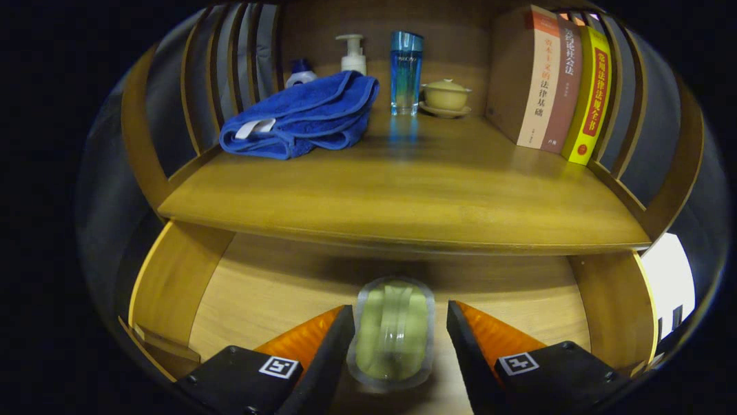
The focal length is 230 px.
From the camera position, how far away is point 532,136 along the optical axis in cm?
23.5

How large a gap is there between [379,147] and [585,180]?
0.261 metres

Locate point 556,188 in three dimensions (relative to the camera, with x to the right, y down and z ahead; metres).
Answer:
(0.182, -0.025, 0.165)

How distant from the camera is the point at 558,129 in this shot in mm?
211

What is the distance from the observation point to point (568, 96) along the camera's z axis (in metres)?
0.170

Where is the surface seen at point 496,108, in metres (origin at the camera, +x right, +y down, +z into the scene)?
(0.210, -0.202, 0.307)

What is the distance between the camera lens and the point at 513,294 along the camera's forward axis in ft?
0.644

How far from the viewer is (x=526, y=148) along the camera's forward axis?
0.807 ft

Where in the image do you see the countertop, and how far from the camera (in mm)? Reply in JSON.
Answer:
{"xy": [409, 190], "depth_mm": 171}

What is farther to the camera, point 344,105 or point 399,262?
point 399,262

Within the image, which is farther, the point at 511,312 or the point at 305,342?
the point at 511,312

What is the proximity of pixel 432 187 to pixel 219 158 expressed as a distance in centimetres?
29.5

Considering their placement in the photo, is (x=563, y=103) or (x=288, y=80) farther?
(x=288, y=80)

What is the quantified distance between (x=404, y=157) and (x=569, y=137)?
0.804 feet

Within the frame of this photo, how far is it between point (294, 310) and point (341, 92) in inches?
11.17

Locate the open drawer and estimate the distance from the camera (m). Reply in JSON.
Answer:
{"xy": [264, 294], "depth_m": 0.235}

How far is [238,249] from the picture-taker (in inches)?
11.48

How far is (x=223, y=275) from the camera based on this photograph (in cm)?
25.8

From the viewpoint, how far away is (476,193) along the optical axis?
164mm

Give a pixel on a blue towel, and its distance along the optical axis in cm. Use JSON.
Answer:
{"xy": [302, 118], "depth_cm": 21.4}
